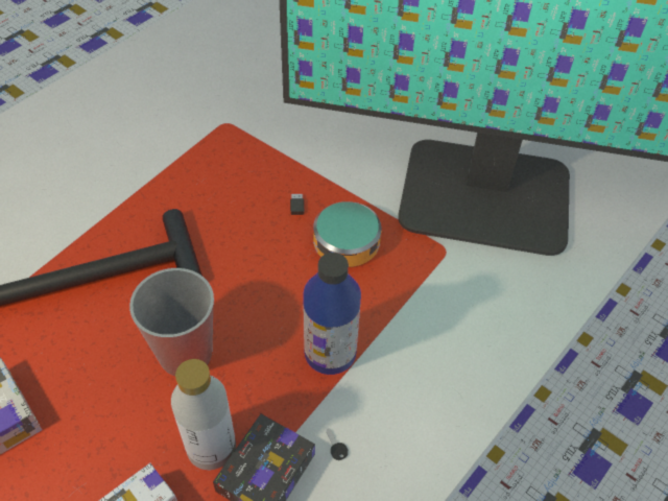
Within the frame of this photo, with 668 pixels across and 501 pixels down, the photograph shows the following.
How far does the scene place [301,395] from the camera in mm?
853

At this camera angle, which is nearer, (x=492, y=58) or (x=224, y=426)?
(x=224, y=426)

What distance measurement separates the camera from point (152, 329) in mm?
851

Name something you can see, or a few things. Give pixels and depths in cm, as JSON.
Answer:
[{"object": "box", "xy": [265, 463], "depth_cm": 77.4}, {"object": "can", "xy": [348, 232], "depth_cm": 95.1}, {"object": "bottle", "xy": [331, 316], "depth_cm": 77.5}, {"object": "hammer", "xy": [111, 264], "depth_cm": 92.7}]

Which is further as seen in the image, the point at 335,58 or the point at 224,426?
the point at 335,58

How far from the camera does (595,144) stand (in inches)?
36.41

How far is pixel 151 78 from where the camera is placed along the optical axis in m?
1.172

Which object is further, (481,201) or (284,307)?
(481,201)

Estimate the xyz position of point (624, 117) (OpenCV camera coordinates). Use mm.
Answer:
(334, -153, 884)

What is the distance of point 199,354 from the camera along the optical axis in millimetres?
831

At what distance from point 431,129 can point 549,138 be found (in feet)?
0.733

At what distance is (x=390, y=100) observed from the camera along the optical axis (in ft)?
3.067

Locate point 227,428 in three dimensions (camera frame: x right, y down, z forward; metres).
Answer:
(-0.105, 0.174, 0.754)

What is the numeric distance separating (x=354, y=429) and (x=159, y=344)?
22.7cm

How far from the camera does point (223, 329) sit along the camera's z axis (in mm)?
903

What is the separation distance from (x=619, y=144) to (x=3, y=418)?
752 millimetres

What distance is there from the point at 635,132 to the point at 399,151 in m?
0.321

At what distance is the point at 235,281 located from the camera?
0.945 m
